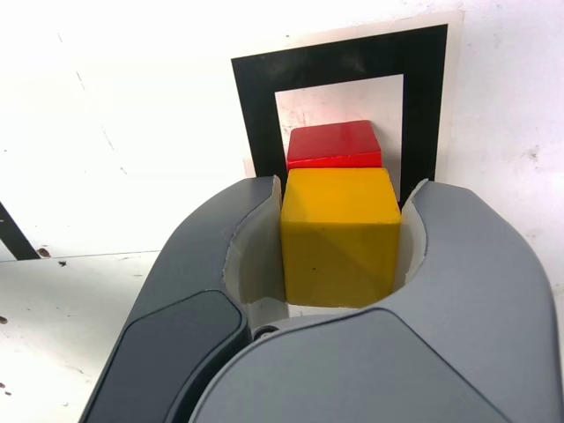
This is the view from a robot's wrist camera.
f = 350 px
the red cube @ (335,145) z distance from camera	15.0 cm
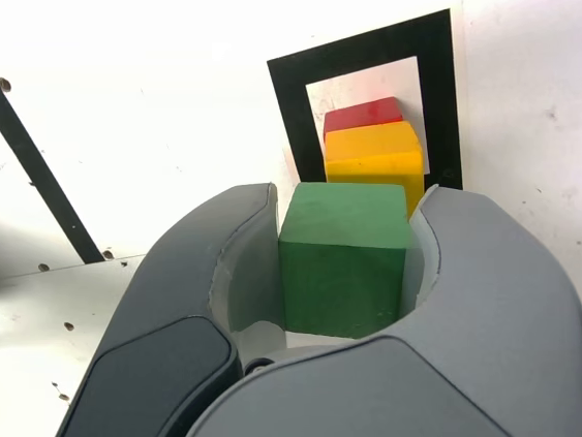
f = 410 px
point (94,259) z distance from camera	31.6 cm
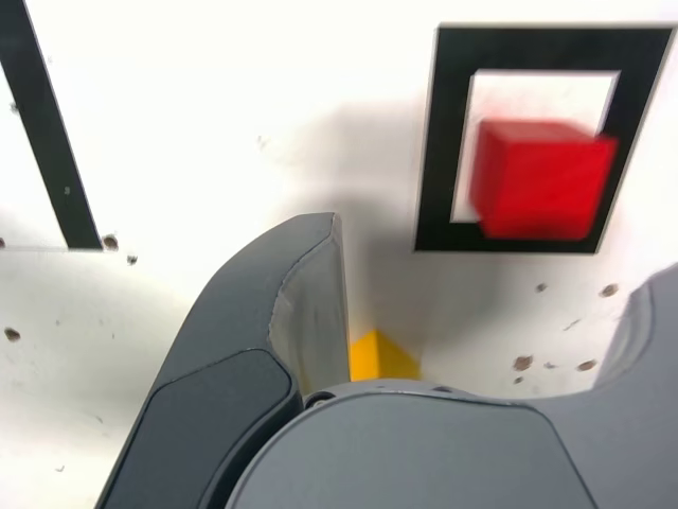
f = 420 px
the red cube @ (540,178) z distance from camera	16.0 cm
